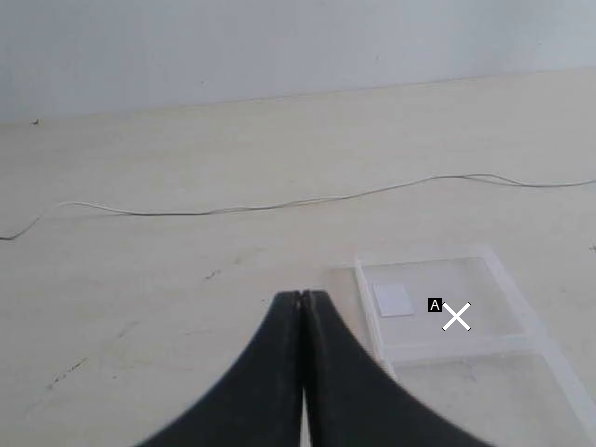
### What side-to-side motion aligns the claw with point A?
right 11.5 centimeters

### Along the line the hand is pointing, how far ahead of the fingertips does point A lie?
about 18.4 centimeters

